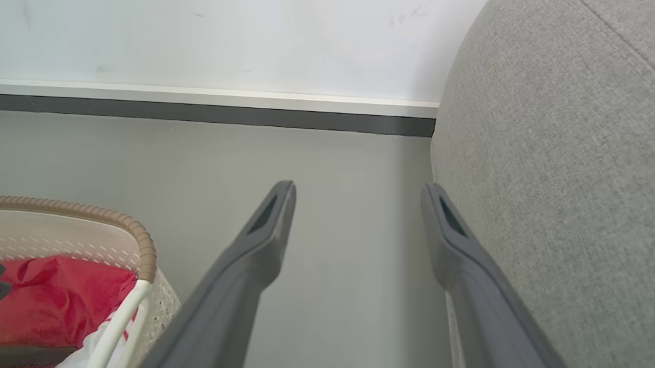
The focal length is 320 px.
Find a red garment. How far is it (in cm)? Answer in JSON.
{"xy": [67, 293], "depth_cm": 29.3}
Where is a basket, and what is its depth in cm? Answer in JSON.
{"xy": [24, 228], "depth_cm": 27.9}
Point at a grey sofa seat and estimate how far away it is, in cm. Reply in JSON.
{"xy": [608, 134], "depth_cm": 12.7}
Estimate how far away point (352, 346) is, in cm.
33.9
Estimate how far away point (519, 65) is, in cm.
19.1
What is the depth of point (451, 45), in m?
0.45
